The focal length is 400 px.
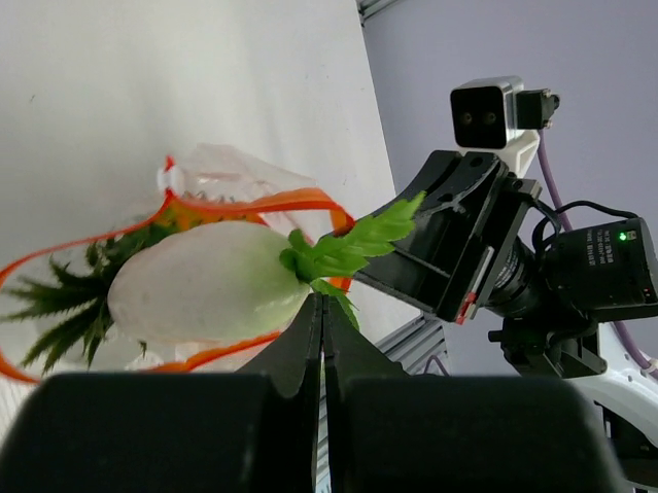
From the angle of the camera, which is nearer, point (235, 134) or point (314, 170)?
point (235, 134)

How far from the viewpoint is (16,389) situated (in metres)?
0.33

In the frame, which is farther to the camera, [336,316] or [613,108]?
[613,108]

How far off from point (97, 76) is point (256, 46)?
0.847ft

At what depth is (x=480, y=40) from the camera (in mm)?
786

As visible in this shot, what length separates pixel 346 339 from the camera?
9.7 centimetres

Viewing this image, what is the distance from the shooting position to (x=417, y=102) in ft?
2.91

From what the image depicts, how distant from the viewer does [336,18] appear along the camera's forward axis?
77.5 cm

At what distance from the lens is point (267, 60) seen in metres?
0.61

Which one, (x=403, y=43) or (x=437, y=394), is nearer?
(x=437, y=394)

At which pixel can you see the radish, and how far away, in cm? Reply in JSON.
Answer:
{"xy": [205, 283], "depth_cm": 17.3}

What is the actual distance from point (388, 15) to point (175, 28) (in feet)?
1.87

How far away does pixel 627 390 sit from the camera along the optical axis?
34.1 centimetres

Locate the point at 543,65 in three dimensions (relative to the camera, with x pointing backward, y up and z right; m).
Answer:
(-0.728, 0.331, 0.391)

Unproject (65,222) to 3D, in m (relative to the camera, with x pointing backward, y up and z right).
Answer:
(-0.372, 0.022, -0.246)

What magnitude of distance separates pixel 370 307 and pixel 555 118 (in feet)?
1.59

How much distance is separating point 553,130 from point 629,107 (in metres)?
0.12

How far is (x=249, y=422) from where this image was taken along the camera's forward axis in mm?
31
